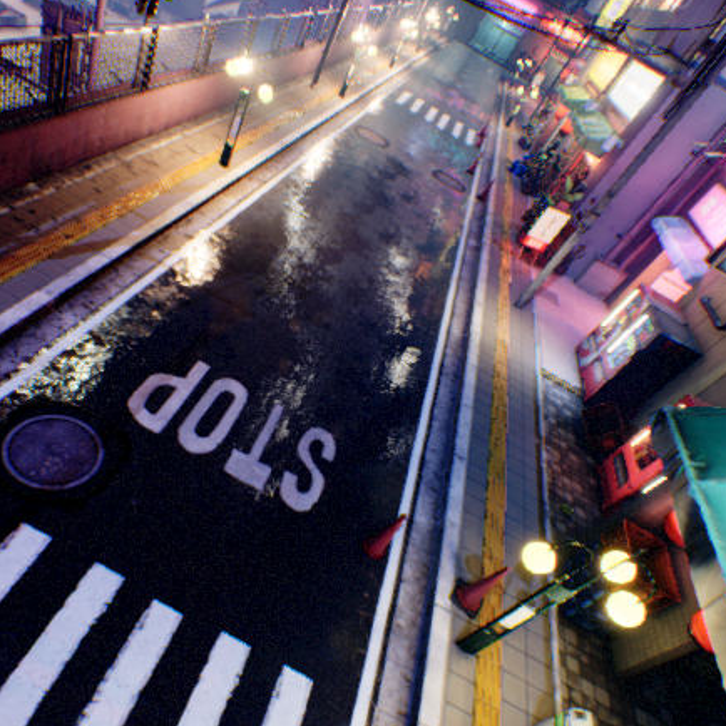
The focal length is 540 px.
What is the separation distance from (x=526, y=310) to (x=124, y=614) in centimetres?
1205

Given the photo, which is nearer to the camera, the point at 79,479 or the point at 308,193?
the point at 79,479

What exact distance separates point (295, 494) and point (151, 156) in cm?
822

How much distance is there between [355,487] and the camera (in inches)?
293

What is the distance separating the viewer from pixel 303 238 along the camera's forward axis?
12.1 metres

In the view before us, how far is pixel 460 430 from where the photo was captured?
30.2 feet

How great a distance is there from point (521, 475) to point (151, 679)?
21.3 ft

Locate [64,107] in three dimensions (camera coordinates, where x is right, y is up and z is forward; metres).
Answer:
(-4.82, 4.08, 8.36)

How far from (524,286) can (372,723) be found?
491 inches

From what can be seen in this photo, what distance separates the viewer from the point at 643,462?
931 cm

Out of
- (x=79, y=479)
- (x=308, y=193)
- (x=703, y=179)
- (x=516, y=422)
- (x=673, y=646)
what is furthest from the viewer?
(x=703, y=179)

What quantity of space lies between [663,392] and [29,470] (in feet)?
37.0

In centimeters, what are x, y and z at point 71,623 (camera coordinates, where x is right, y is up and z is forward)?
(-270, -240, 454)

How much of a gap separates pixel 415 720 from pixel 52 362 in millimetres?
5923

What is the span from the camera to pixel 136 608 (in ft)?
16.1

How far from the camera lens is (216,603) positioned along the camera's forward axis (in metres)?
5.34

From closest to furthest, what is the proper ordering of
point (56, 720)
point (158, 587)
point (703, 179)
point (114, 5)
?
point (56, 720) → point (158, 587) → point (703, 179) → point (114, 5)

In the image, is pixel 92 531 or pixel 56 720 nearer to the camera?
pixel 56 720

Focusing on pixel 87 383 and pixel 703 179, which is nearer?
pixel 87 383

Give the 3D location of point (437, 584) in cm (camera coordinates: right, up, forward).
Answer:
(89, -277, 665)

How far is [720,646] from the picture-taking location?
4.38 m

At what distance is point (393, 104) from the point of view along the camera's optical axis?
2535 cm

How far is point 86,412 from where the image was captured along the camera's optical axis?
621 centimetres
